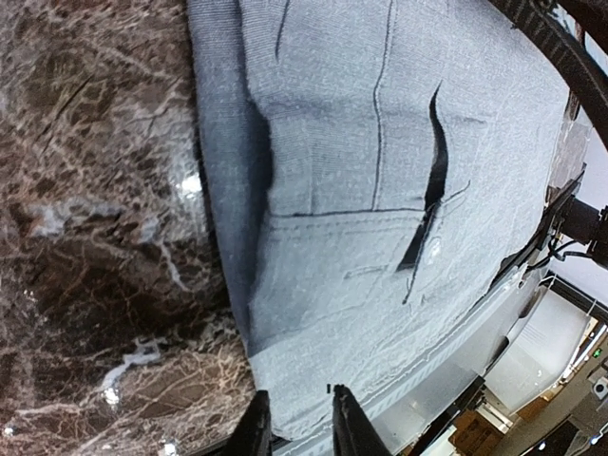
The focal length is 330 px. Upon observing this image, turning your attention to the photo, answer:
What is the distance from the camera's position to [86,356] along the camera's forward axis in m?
0.080

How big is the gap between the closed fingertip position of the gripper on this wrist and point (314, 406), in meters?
0.061

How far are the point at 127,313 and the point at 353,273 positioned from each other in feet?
0.248

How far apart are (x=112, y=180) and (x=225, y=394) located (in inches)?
3.99

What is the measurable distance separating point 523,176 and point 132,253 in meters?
0.253

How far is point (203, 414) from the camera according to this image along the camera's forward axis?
0.124 m

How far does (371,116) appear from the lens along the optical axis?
0.284 feet

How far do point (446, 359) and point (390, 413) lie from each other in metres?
0.083

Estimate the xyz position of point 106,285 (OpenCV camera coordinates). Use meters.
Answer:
(-0.050, 0.015, 0.076)

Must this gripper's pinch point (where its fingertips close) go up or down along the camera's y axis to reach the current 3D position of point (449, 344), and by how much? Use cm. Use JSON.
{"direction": "down", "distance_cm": 5.9}

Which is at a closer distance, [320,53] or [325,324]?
[320,53]

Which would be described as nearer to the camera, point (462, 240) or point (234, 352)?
point (234, 352)

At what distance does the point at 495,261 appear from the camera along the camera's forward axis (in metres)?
0.230

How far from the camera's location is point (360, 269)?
114 mm

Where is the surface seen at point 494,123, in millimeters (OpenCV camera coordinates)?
(102, -54, 140)

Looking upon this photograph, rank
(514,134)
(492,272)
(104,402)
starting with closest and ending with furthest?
(104,402) < (514,134) < (492,272)

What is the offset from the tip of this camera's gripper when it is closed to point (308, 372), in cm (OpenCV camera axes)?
(0.3, 0.7, 3.7)

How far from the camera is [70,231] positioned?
0.064m

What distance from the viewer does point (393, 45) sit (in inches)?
3.19

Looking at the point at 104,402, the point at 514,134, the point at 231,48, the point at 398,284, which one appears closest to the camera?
the point at 231,48

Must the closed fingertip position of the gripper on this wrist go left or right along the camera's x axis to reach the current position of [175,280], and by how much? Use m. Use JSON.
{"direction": "left", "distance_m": 0.037}

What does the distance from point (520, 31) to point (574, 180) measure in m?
0.486

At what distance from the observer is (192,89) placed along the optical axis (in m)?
0.067

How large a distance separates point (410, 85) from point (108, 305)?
0.110 metres

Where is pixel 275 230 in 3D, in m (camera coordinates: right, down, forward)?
(-0.005, 0.000, 0.084)

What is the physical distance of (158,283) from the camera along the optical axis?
8.5cm

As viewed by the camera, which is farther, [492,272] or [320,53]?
[492,272]
